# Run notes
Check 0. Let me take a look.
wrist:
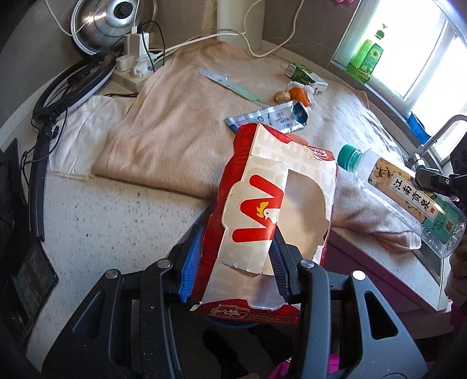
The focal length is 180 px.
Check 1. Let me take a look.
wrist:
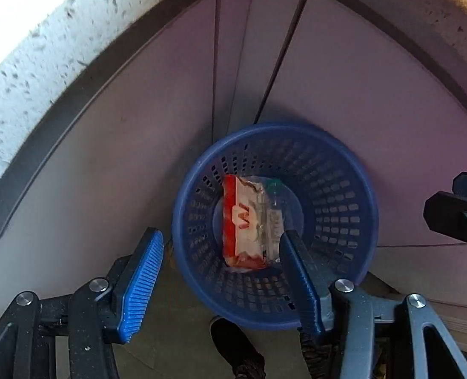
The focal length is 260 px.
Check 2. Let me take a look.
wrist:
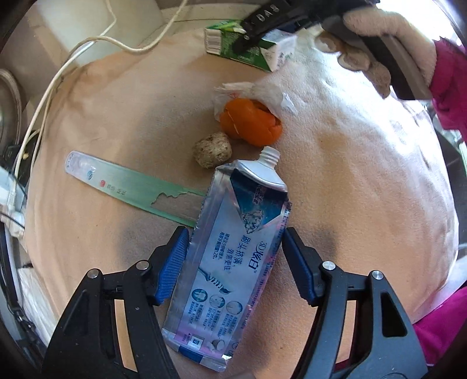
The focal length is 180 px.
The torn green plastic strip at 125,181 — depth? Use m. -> 0.141 m
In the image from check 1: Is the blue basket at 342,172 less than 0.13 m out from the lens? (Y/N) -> N
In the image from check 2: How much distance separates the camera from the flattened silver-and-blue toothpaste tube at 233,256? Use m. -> 0.100 m
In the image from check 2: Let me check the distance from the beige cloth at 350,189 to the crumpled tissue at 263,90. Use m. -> 0.108 m
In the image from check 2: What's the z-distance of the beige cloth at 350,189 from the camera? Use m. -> 0.130 m
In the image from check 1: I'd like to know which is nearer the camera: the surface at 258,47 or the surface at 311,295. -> The surface at 311,295
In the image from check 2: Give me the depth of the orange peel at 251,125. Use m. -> 0.124 m
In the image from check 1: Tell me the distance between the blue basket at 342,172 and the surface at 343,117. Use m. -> 0.092 m
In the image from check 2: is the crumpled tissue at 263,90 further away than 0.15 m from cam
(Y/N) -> N
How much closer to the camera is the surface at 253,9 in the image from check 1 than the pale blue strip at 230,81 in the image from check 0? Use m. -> 0.134 m
